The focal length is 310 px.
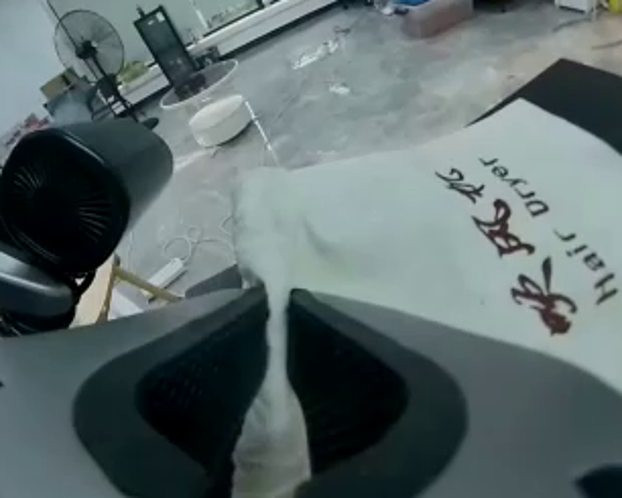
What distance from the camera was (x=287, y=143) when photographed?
171.1cm

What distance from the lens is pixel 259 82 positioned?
8.026ft

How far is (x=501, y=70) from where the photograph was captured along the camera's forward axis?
1.39 metres

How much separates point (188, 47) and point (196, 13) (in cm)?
48.6

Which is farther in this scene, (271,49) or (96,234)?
(271,49)

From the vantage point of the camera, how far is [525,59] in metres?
1.35

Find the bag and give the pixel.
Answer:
(517, 240)

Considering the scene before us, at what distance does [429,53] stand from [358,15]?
62.60 inches

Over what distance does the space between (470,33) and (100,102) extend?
13.091 ft

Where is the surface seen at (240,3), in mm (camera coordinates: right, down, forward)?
(-881, -3113, 3024)

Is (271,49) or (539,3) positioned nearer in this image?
(539,3)

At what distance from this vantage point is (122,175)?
0.417 ft

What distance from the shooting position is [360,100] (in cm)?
169.6

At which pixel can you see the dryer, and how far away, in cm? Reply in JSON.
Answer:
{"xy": [78, 200], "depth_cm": 12.2}

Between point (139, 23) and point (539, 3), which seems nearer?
point (539, 3)

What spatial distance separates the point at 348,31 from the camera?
2.50 meters

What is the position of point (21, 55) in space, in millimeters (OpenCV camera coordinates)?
(-3831, -2205, 2440)

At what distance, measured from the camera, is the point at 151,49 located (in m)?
2.66

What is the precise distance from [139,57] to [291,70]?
243.8 centimetres
